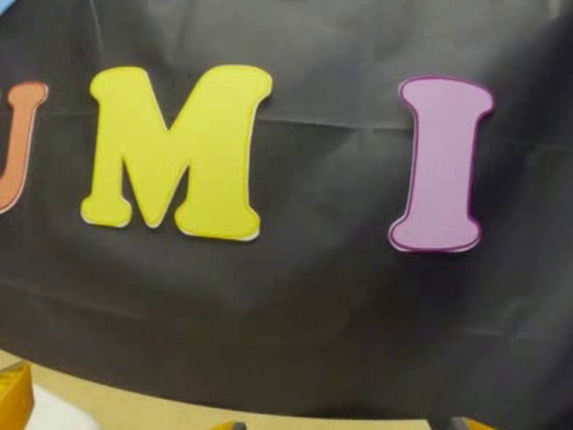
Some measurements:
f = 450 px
What distance is point <397, 264> from the camera at? Spell it out.
Answer:
seventy-two centimetres
What distance is point <524, 213> from the camera at? Spell it out.
Answer:
seventy-one centimetres
What distance is point <136, 229> from the camera at? Spell it out.
Answer:
seventy-three centimetres
What distance is point <99, 134> from the camera at? Spell it out.
Answer:
sixty-nine centimetres
What distance is point <162, 354> from the camera at? Spell it out.
Answer:
seventy-six centimetres
